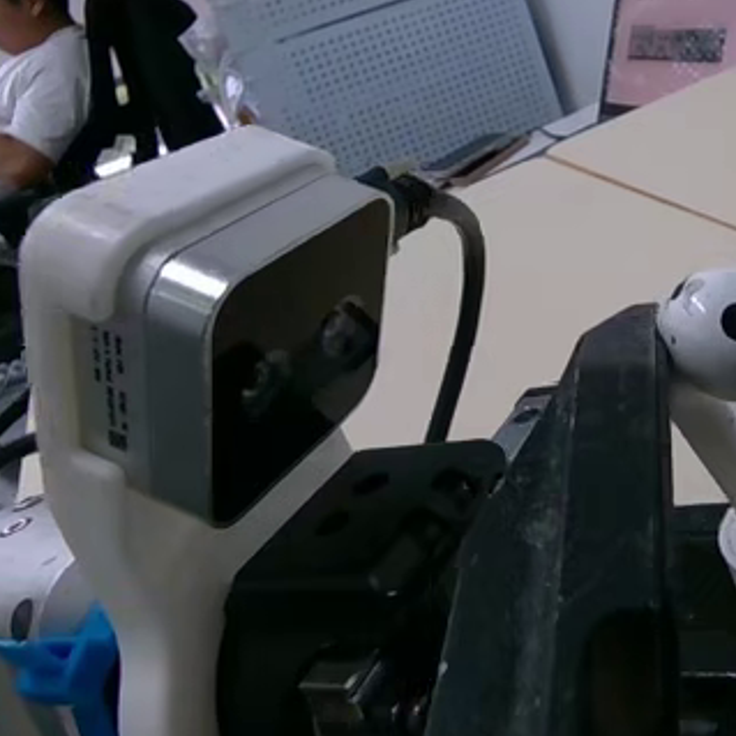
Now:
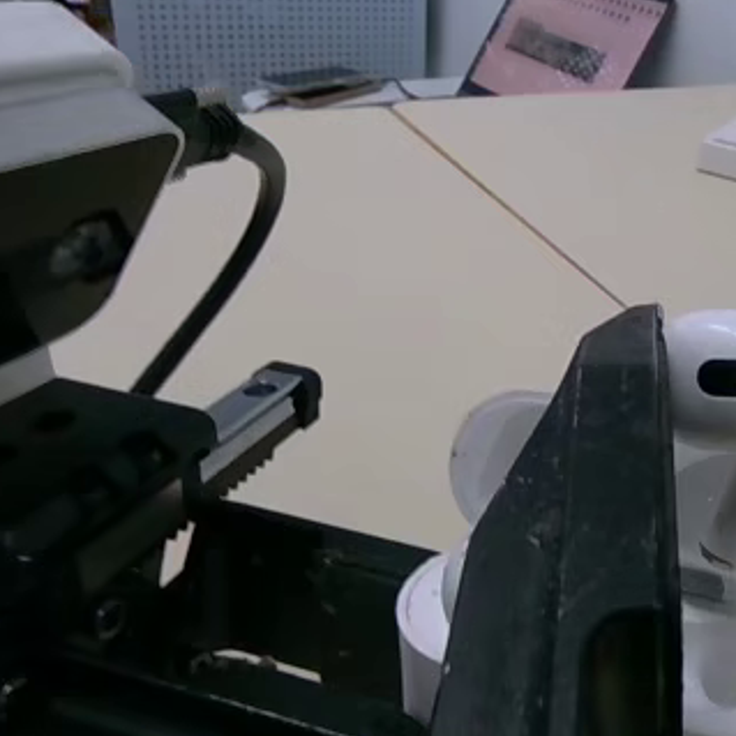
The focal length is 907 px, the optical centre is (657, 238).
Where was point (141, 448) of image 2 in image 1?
moved
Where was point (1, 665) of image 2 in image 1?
on the gripper
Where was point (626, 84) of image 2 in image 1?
out of view
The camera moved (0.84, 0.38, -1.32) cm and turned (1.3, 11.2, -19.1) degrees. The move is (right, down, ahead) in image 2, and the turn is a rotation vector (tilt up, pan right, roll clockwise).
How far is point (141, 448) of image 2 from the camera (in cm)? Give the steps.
Same point in image 1: it moved, so can't triangulate
Depth by eye ≈ 13.4 cm
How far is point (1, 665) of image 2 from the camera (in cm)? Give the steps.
Same point in image 1: it moves with the camera, so can't triangulate
Depth by eye ≈ 11.0 cm
